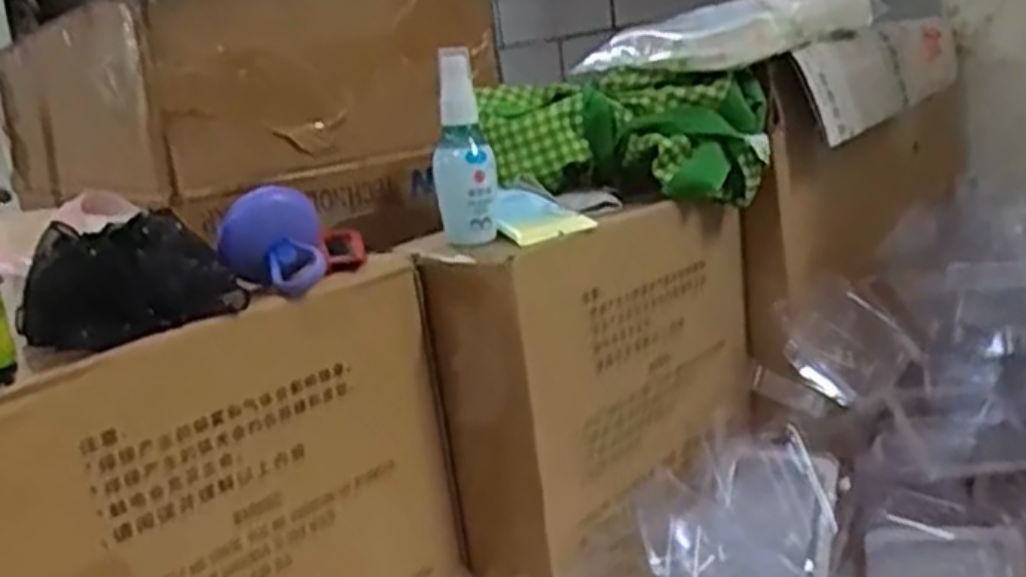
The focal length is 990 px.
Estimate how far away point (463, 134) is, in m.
0.600
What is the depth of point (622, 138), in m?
0.692
